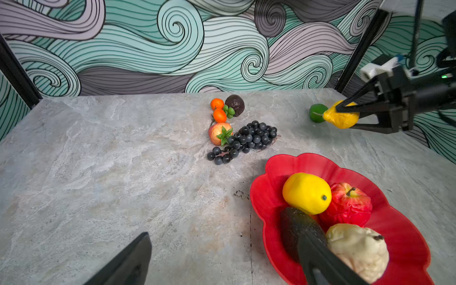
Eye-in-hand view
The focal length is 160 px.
For the dark avocado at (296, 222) to stay on its side of the gripper but get farther away, must it move right or left in the camera's view?
right
In a y-up frame laid over the photo, is the y component of the offset vector from the dark avocado toward the crinkled yellow plastic pear negative or positive?
positive
Which side of the photo, bottom or top, should a crop start from so that the crinkled yellow plastic pear disappears before the dark avocado?
top
Would pushing the dark avocado toward the gripper mean moving it rightward in the camera's view?
no
